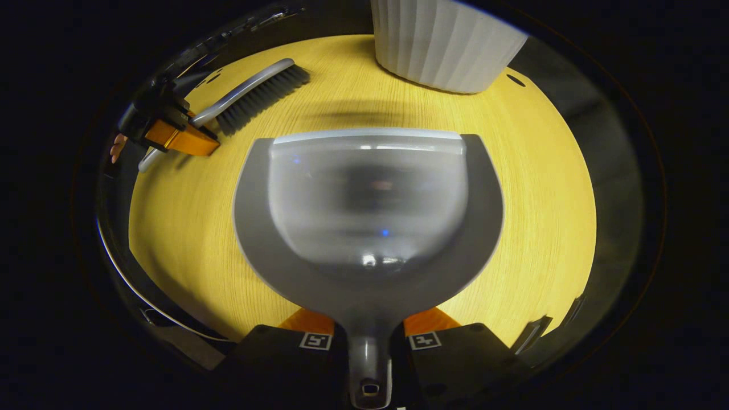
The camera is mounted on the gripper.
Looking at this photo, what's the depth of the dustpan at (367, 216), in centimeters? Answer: roughly 15.3 centimeters
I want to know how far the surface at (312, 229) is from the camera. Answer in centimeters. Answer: roughly 15.2 centimeters
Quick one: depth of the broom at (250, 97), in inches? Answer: roughly 5.8 inches
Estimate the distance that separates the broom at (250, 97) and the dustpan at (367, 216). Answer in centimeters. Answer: roughly 21.6 centimeters
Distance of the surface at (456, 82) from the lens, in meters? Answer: roughly 0.150 meters
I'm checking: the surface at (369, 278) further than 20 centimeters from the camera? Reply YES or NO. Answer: NO
